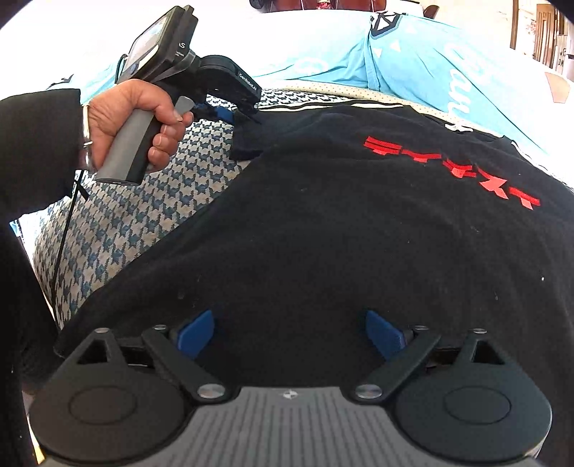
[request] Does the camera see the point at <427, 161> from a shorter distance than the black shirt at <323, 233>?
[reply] no
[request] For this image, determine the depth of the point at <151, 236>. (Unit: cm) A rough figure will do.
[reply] 22 cm
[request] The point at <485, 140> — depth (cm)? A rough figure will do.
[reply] 28 cm
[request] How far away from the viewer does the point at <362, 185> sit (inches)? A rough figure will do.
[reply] 9 in
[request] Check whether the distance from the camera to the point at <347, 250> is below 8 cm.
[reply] no
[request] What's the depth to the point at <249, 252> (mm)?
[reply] 181 mm
